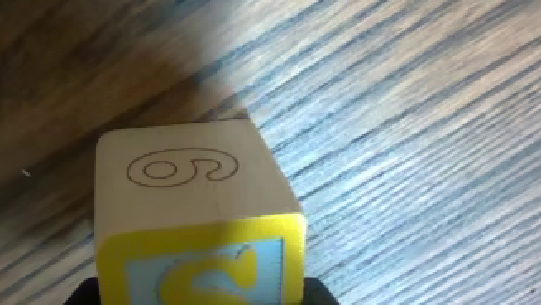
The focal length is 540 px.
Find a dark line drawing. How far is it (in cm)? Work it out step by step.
Position in the image: (164, 168)
Endpoints: (127, 173), (236, 159)
Size in pixels = sqrt((236 - 127)^2 + (173 - 159)^2) = 110 px
True size ≈ 1.8 cm
Depth = focal length * true size / size in pixels = 540 * 1.8 / 110 = 8.8 cm
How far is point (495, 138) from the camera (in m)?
0.113
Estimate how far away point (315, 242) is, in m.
0.117
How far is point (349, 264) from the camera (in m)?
0.121
